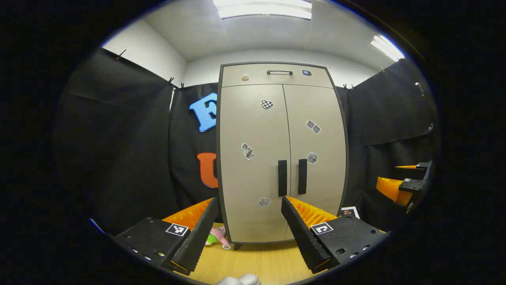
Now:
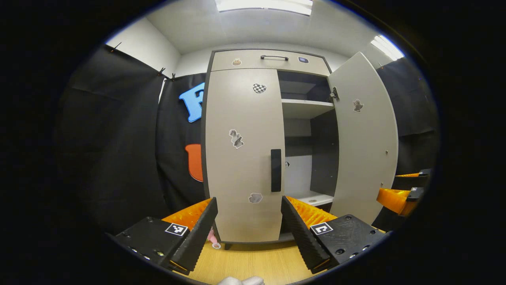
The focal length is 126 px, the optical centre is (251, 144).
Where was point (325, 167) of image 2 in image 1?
hidden
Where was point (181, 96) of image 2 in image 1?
[191, 106]
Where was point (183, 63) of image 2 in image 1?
[190, 72]
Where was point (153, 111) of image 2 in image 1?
[165, 121]
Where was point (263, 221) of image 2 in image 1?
[271, 223]
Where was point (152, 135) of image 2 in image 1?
[165, 143]
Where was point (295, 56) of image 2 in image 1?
[299, 69]
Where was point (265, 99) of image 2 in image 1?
[272, 115]
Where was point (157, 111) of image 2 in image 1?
[168, 121]
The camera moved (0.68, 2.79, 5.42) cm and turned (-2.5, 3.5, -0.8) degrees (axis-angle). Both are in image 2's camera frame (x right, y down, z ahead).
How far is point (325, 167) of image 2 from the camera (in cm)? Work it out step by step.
Match in image 1: hidden, so can't triangulate
Depth ≈ 52.3 cm
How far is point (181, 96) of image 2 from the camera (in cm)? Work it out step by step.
Match in image 1: (191, 106)
Lens distortion: too large to triangulate
Depth ≈ 82.7 cm
